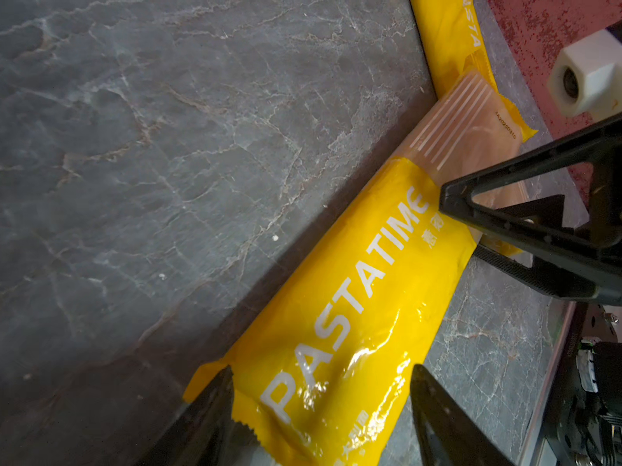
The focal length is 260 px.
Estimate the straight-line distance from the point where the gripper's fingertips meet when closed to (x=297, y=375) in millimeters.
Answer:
14

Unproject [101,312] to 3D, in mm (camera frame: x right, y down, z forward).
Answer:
(-79, 28, 102)

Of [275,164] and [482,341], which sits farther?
[482,341]

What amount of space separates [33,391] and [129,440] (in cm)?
3.4

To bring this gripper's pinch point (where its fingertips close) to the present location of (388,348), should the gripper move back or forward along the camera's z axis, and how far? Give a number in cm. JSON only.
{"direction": "forward", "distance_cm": 2.7}

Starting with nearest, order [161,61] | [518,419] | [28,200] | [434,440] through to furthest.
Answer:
[434,440]
[28,200]
[161,61]
[518,419]

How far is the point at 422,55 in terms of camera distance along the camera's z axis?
25.3cm

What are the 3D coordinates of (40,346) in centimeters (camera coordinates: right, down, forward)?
(-9.2, 3.6, 9.3)

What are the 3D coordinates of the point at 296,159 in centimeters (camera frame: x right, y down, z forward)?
(-0.8, -4.2, 15.8)

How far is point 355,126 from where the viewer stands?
186 mm

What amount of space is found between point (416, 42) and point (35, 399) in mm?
341

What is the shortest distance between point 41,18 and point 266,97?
0.318 ft

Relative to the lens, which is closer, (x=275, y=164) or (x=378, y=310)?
(x=378, y=310)

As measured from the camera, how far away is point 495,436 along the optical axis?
185 mm

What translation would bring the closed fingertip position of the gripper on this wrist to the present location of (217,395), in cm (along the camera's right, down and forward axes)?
(-3.2, -0.3, -1.2)

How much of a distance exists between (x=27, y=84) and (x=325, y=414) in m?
0.169

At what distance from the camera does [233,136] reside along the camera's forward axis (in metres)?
0.142

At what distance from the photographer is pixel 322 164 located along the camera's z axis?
0.165 metres

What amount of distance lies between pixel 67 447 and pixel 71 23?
15.7 centimetres

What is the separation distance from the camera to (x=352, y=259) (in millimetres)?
127

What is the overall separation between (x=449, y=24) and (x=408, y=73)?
0.238 feet

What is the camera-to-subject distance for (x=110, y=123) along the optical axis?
0.385ft

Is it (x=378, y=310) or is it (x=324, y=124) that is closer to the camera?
(x=378, y=310)

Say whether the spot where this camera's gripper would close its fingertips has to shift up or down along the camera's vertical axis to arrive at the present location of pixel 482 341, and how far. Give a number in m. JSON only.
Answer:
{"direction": "down", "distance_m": 0.030}

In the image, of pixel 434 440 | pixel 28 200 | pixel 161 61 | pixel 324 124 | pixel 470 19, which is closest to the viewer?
pixel 434 440

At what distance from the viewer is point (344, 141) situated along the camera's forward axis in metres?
0.178

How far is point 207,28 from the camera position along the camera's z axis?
0.491ft
